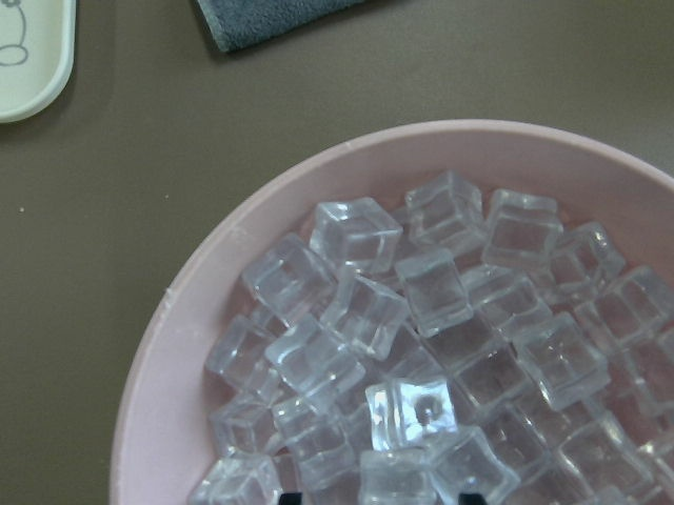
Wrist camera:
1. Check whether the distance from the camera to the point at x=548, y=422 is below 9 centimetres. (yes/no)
No.
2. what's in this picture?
a round container holding lots of clear cubes sits on a brownish-grey surface, with part of a dark cloth and the corner of a white item with a line drawing on it at the top.
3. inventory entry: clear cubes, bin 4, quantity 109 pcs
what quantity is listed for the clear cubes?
the entry lists 109 pcs.
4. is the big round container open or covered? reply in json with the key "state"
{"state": "open"}
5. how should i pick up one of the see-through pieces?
grip it gently by two opposite sides, since the smooth faces could slip.
